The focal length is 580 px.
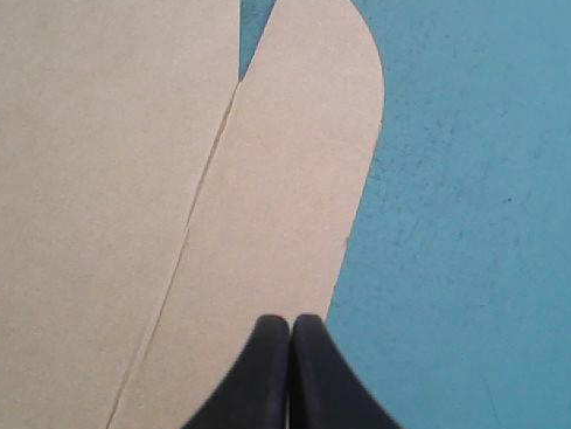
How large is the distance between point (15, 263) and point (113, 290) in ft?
0.189

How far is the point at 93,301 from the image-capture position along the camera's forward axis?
13.35 inches

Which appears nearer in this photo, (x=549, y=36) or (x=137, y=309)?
(x=137, y=309)

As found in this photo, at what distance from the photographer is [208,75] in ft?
1.283

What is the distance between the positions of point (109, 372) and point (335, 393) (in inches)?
10.69

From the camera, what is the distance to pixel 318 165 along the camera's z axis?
15.10 inches

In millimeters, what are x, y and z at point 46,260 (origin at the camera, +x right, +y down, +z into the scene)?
(-141, 27, 341)

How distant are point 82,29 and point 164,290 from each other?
7.30 inches

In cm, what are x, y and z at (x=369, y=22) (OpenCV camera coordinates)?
(6.0, -13.7, 41.2)

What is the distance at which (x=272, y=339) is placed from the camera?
0.345 feet

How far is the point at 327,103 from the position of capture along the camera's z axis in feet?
1.296

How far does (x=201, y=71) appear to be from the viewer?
1.282ft

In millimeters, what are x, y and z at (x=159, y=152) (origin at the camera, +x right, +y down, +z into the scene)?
(-82, -40, 375)

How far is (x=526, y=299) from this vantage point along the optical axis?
0.379m

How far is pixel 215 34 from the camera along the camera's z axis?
39.8cm

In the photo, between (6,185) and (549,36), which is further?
(549,36)

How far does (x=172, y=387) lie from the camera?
1.103 feet

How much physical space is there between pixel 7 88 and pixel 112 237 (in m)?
0.120

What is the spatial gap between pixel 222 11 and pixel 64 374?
25.7cm

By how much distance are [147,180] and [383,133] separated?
0.161m
